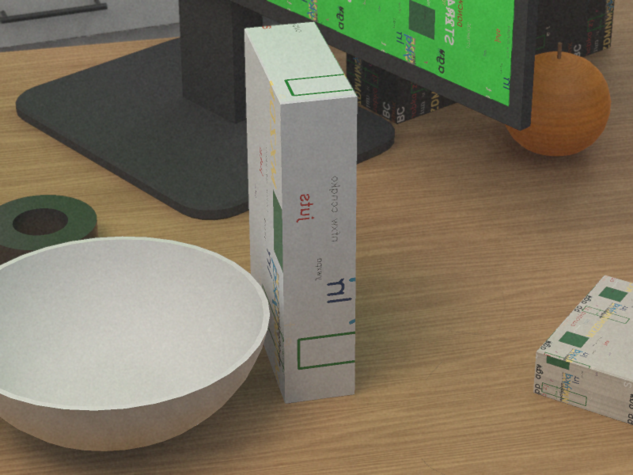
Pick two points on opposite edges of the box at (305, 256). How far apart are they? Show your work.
Physical span ≈ 19.0 cm
Endpoints: (299, 23), (309, 400)
Apparent span = sqrt((309 - 299)^2 + (400 - 23)^2) = 377 px
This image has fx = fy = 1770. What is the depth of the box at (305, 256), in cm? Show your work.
Depth = focal length * physical span / apparent span = 1770 * 19.0 / 377 = 89.2 cm
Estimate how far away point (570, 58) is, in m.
1.112
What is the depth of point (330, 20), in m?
1.026
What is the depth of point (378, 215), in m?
1.067
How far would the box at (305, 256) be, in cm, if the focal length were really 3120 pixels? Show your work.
Depth = focal length * physical span / apparent span = 3120 * 19.0 / 377 = 157.2 cm
